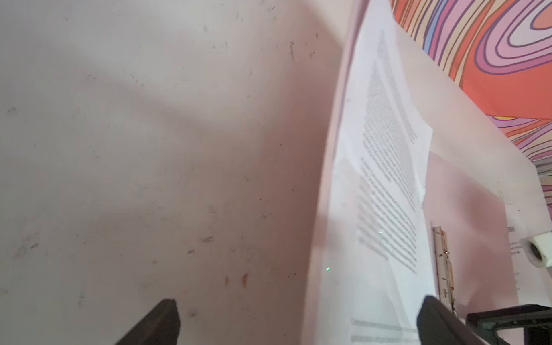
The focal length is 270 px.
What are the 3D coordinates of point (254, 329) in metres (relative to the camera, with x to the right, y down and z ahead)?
(-0.012, 0.092, 0.174)

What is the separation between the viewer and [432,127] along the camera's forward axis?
393 millimetres

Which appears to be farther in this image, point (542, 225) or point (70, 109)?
point (542, 225)

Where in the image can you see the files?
[386, 176]

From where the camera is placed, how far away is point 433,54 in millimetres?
504

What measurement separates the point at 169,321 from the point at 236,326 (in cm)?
8.7

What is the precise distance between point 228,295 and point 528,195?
28.84 inches

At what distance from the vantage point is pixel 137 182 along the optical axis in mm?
160

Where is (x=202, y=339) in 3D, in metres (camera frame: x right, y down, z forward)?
(-0.040, 0.087, 0.157)

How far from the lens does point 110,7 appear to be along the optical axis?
17.8 centimetres

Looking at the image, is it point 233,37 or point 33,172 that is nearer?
point 33,172

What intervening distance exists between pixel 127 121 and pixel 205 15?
109 mm

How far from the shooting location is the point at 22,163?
0.136 m

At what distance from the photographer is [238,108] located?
211 millimetres

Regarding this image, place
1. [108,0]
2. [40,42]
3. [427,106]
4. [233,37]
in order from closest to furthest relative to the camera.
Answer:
[40,42], [108,0], [233,37], [427,106]

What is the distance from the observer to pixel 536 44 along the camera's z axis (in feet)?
1.489

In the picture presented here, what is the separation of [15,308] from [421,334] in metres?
0.163

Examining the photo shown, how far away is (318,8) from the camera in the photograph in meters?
0.310
